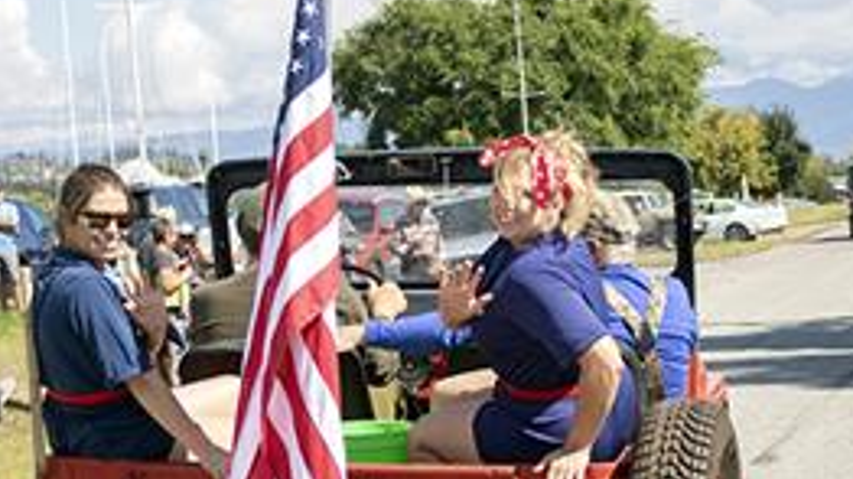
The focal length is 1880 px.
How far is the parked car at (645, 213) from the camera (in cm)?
772.3
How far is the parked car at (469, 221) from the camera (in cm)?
841.4
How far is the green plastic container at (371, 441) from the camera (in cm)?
568.4
